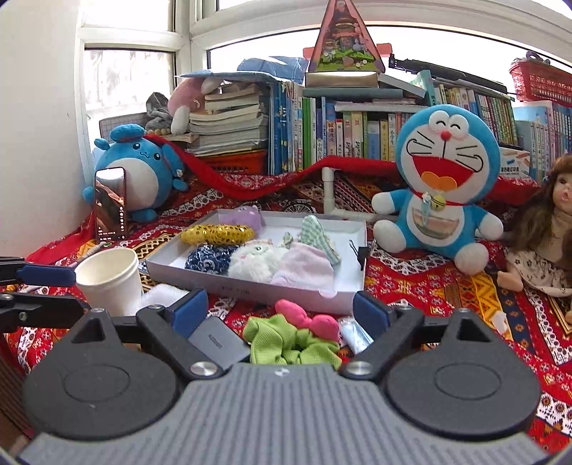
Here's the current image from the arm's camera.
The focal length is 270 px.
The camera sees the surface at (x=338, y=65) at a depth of 21.2 inches.
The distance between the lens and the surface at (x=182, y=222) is 22.8 inches.
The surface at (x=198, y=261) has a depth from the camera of 14.3 inches.
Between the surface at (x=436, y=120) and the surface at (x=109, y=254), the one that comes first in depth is the surface at (x=109, y=254).
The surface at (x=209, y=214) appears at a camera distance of 20.6 inches.
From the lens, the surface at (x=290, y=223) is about 20.1 inches away.
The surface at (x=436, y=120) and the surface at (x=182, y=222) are 21.3 inches apart.
